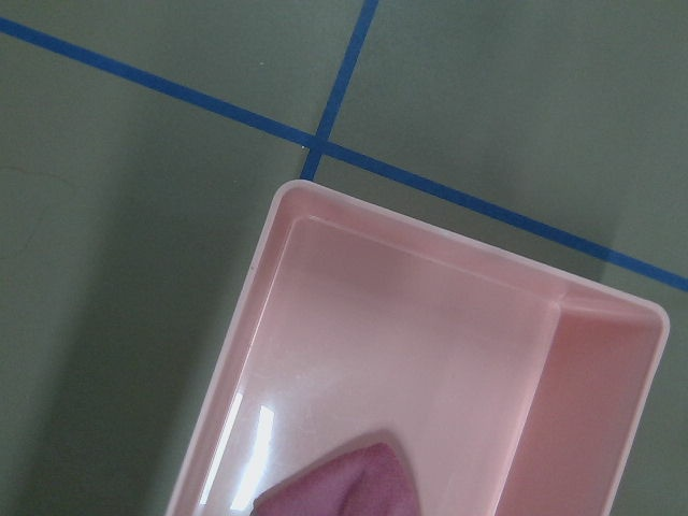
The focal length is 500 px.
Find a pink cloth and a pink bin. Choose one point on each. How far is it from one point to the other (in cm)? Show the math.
Pink cloth: pixel (363, 483), depth: about 35.8 cm
Pink bin: pixel (498, 366), depth: about 38.2 cm
Gap across the image: about 13.1 cm
Depth gap = 38.2 - 35.8 = 2.4 cm
Total distance = sqrt(gap across the image^2 + depth gap^2) = sqrt(13.1^2 + 2.4^2) = 13.3 cm
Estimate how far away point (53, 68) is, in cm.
35.5
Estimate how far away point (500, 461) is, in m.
0.38
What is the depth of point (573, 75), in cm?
38.9
